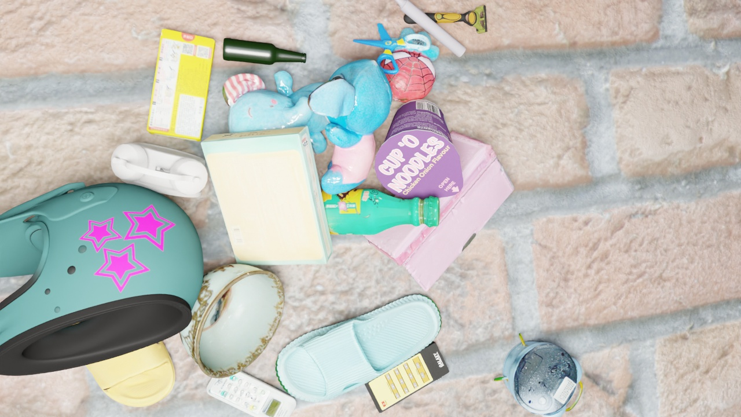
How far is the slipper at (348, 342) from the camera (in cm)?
82.1
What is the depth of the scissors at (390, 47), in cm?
81.9
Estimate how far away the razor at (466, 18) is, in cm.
87.4
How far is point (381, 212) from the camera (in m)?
0.75
